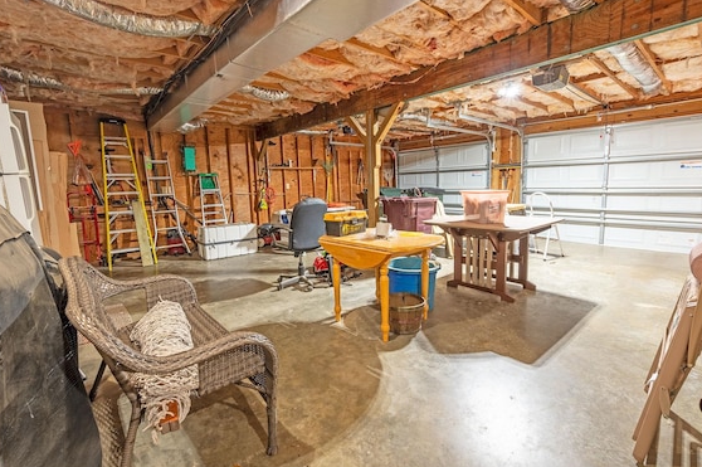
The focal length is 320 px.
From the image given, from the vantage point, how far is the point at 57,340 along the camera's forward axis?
1.08 meters

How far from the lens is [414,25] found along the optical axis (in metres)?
2.49

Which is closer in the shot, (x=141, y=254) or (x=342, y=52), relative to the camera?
(x=342, y=52)

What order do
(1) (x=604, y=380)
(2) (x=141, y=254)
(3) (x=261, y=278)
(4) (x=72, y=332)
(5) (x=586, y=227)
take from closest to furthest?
(4) (x=72, y=332), (1) (x=604, y=380), (3) (x=261, y=278), (2) (x=141, y=254), (5) (x=586, y=227)

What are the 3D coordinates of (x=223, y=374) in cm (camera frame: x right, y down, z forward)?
(-54, 59, 137)

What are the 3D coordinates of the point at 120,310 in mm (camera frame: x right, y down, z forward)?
(-2133, 702, 2970)

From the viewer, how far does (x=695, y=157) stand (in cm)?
516

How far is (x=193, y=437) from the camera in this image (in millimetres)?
1623

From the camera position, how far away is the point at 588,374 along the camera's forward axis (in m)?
2.08

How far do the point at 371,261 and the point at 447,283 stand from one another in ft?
5.93

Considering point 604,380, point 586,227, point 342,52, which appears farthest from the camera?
point 586,227

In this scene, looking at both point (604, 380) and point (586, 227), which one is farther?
point (586, 227)

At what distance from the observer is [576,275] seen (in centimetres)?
421

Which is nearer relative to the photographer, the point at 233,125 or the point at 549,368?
the point at 549,368

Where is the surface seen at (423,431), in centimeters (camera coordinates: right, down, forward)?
(36, 98, 164)

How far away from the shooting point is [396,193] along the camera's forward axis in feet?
25.8

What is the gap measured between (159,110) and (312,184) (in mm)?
4140

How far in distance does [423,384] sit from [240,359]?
45.4 inches

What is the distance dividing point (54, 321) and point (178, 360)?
42 cm

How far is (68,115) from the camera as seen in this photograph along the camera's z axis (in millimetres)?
5004

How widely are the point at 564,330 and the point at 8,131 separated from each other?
14.8ft

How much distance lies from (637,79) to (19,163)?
6386 millimetres

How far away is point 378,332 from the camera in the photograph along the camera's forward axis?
8.69ft
